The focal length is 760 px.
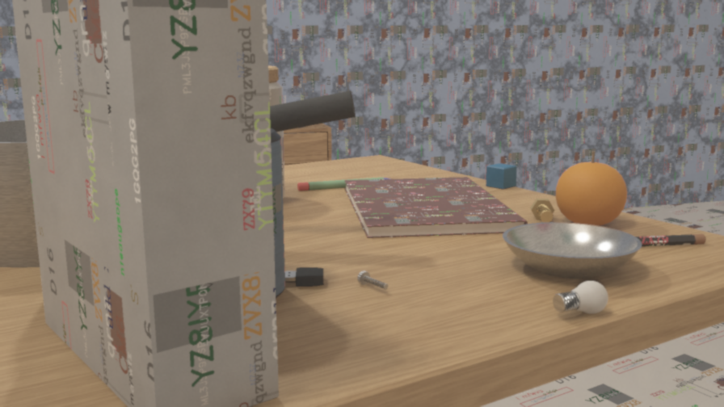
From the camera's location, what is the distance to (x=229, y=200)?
0.33 metres

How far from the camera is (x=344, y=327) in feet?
1.48

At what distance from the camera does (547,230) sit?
59.8cm

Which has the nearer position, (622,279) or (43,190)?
(43,190)

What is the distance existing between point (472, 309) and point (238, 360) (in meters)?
0.18

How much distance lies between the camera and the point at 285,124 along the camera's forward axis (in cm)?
61.0

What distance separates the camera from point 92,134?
0.34 metres

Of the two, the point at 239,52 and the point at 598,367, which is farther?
the point at 598,367

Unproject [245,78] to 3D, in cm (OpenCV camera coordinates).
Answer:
(-5.0, -5.3, 32.4)

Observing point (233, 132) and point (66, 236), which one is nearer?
point (233, 132)

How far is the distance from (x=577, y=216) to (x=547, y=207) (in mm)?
32

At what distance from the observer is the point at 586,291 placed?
0.46 metres

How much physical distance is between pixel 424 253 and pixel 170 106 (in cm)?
33.2

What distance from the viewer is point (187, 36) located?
30.5 cm

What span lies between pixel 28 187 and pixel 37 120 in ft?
0.54

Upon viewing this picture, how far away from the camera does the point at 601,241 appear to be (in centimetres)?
58.2

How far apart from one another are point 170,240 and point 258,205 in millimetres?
43

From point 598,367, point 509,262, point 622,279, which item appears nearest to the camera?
point 622,279

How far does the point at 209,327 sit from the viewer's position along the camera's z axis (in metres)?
0.33

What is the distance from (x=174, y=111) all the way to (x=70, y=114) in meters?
0.08

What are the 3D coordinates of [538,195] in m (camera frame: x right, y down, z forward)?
(0.189, -0.008, 0.809)

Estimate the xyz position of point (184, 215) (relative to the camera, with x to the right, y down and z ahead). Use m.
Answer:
(-0.074, 0.005, 0.318)

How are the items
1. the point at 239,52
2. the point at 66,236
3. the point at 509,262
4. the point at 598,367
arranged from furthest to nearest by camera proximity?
the point at 598,367 > the point at 509,262 > the point at 66,236 > the point at 239,52
